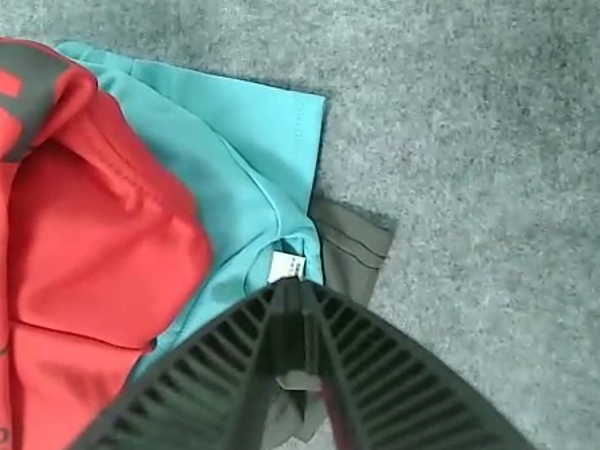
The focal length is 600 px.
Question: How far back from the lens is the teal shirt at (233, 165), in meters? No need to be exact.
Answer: 0.25 meters.

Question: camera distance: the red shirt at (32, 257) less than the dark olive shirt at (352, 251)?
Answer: Yes.

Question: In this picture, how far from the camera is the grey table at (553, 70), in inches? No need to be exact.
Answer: 10 inches.

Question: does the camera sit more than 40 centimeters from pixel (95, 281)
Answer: No.

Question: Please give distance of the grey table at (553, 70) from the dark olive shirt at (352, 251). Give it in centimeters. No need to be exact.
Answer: 11 centimeters.

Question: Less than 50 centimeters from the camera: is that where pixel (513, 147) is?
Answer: Yes.

